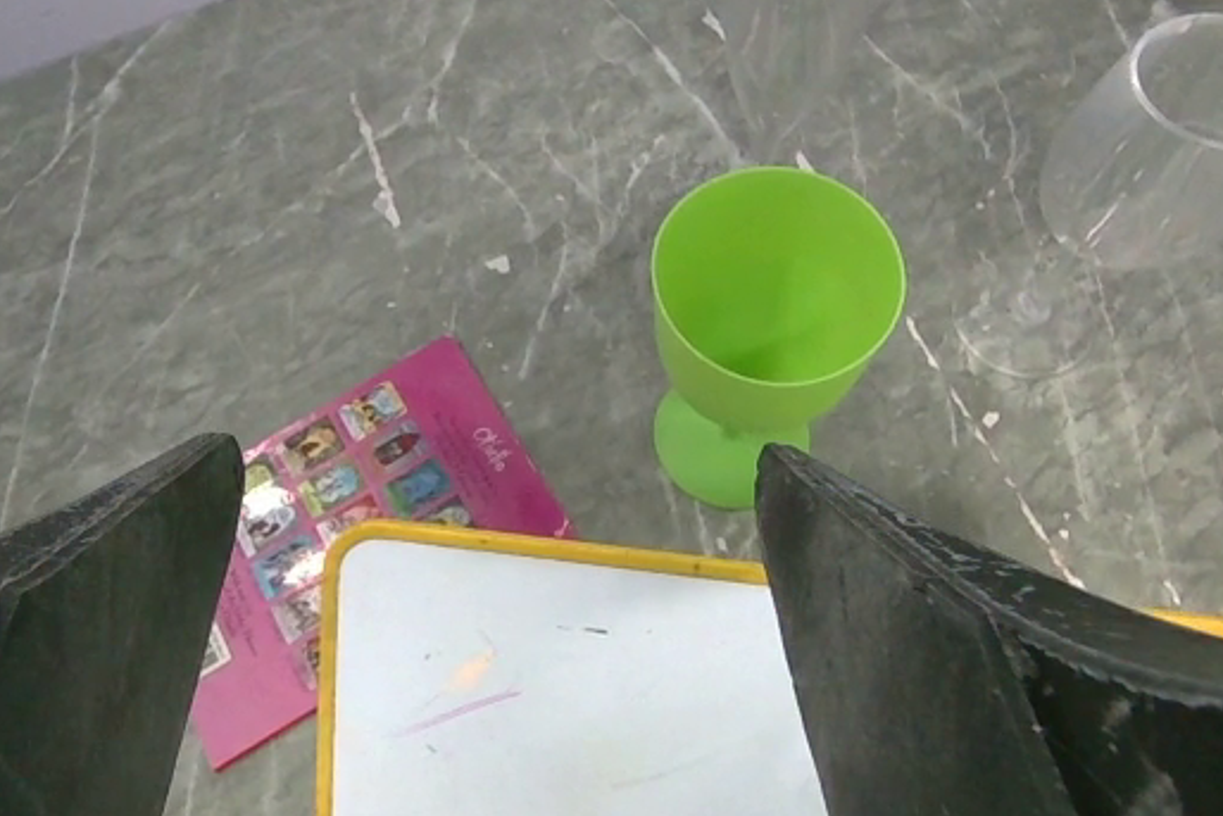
Looking at the picture, what's the actual width of the green cup in centimeters? -> About 8.0 cm.
how far away is the pink booklet from the camera in this shot
(in centimeters) -> About 47.0 cm.
camera to the green cup distance pls
(in centimeters) -> About 37.2 cm.
